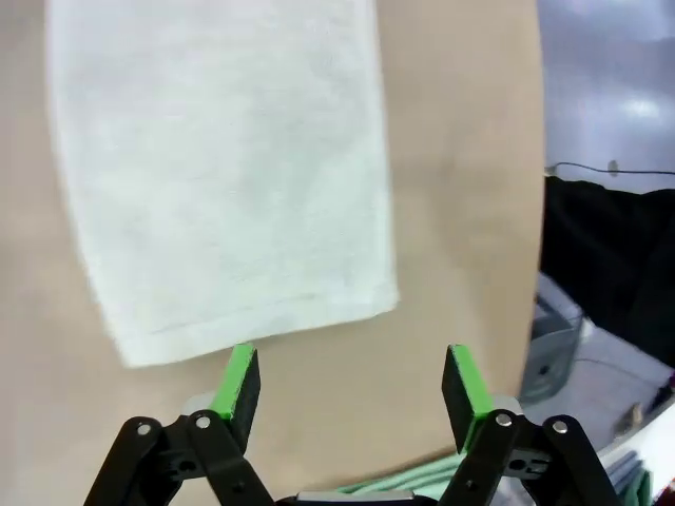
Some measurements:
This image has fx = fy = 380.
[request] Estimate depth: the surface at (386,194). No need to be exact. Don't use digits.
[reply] Twenty-two centimetres
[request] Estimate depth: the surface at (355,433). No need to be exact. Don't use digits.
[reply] Twenty-eight centimetres
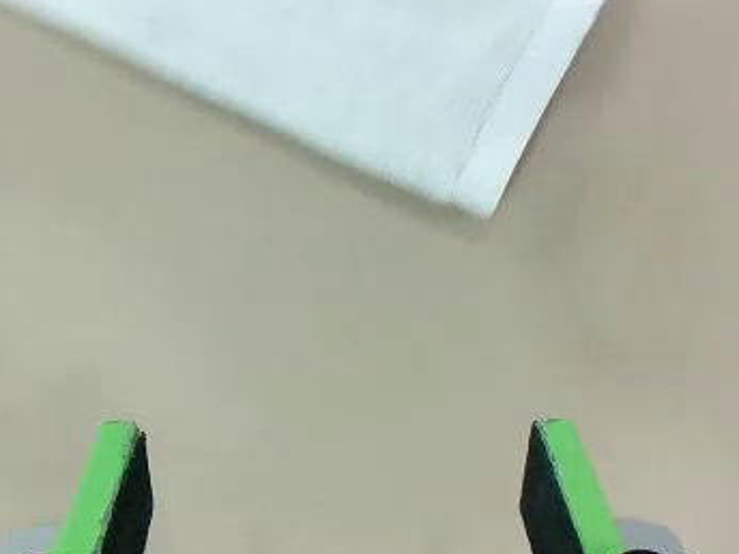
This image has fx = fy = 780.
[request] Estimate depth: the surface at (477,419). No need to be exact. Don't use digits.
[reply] Thirty-five centimetres
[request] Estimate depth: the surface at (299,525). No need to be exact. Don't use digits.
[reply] Thirty-eight centimetres
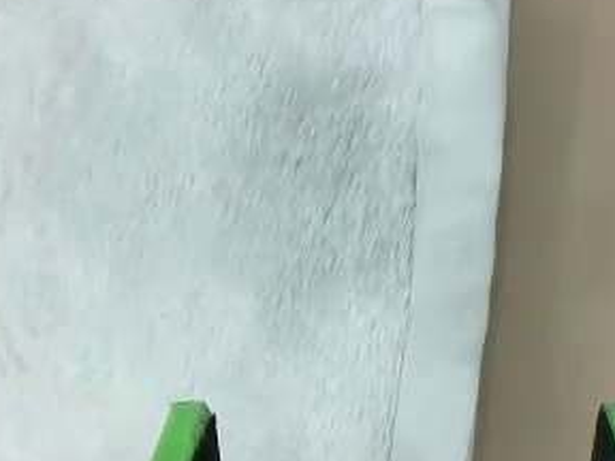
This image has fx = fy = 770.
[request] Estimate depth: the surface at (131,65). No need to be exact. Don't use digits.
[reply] Eighteen centimetres
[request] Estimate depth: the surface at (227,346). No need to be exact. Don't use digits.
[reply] Twenty centimetres
